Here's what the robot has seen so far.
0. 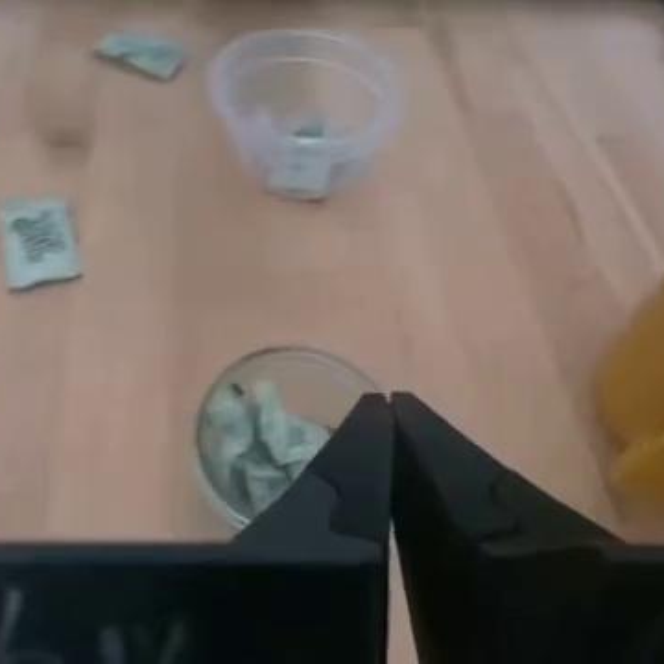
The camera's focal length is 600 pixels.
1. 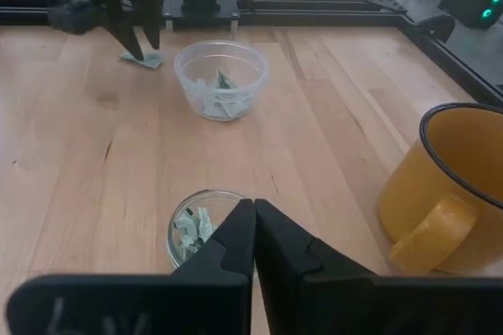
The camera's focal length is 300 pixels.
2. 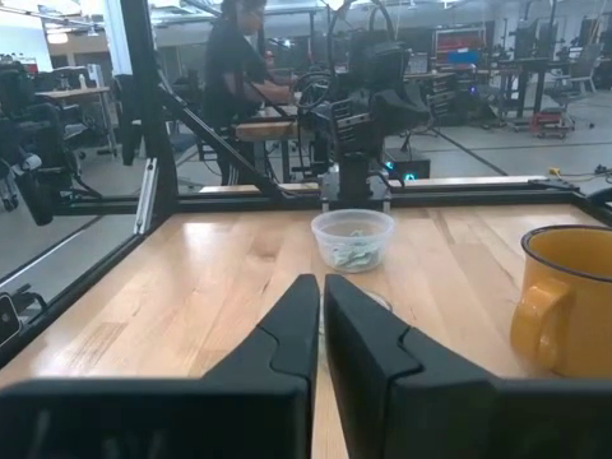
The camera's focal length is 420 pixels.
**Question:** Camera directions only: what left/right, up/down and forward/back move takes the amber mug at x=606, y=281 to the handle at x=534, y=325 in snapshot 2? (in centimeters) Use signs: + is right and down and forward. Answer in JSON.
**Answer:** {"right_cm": -4, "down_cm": 3, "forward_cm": 2}

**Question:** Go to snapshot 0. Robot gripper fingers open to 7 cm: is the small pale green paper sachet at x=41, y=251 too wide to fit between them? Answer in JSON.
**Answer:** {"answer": false}

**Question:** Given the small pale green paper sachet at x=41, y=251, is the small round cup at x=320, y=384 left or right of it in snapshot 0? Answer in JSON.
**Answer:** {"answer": "right"}

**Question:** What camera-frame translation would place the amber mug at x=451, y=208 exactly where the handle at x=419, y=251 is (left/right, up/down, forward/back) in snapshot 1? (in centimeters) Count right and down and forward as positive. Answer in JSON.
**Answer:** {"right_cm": -1, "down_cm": 3, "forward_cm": 1}

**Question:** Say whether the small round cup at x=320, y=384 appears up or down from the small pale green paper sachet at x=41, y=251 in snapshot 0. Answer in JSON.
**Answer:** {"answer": "down"}

